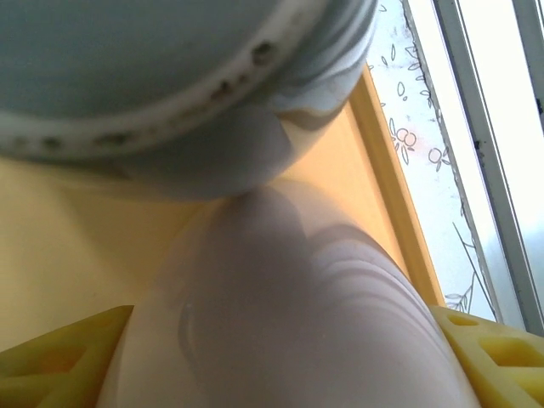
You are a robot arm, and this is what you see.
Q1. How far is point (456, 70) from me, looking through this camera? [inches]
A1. About 5.1 in.

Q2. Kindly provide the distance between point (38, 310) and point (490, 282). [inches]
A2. About 7.7 in.

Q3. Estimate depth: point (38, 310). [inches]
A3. About 5.4 in.

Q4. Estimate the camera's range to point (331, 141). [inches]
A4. About 5.0 in.

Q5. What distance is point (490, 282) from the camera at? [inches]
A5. About 5.8 in.

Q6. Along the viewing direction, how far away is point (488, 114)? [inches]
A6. About 5.2 in.

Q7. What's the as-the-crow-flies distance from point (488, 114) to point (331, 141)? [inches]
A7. About 2.6 in.

